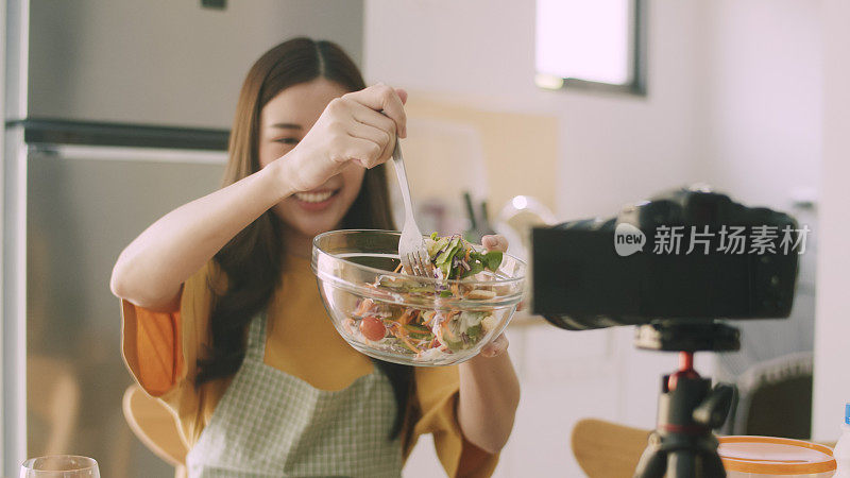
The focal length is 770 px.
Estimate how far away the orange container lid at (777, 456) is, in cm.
67.4
